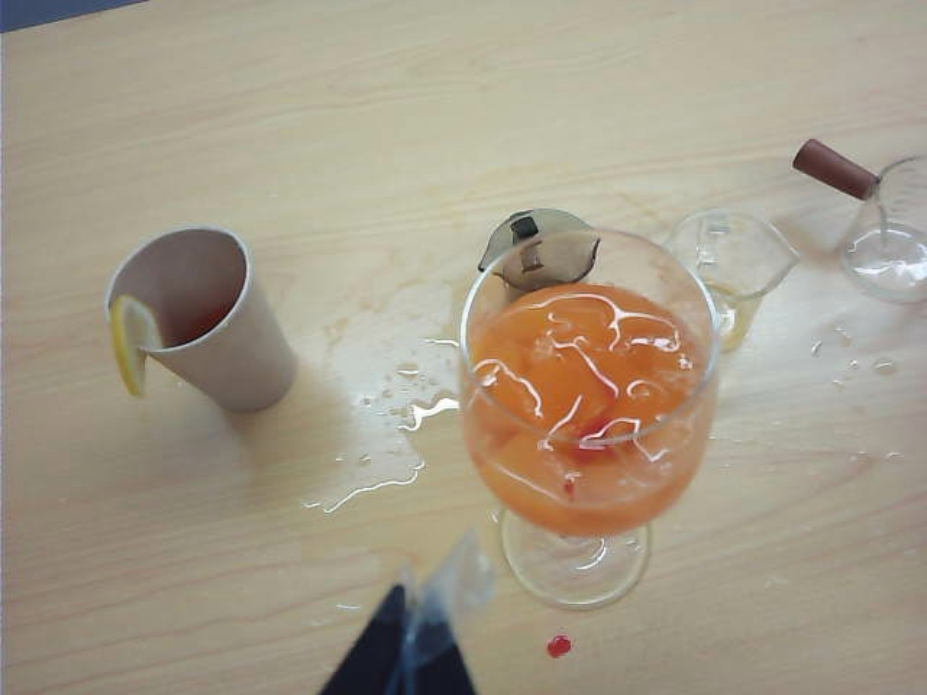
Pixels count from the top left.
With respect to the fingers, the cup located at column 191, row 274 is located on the left.
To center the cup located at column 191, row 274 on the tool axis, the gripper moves 151mm to the left and 62mm down.
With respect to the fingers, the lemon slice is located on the left.
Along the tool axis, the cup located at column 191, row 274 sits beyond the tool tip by 275mm.
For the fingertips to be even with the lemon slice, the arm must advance 206mm.
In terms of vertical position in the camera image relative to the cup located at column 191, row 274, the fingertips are further down.
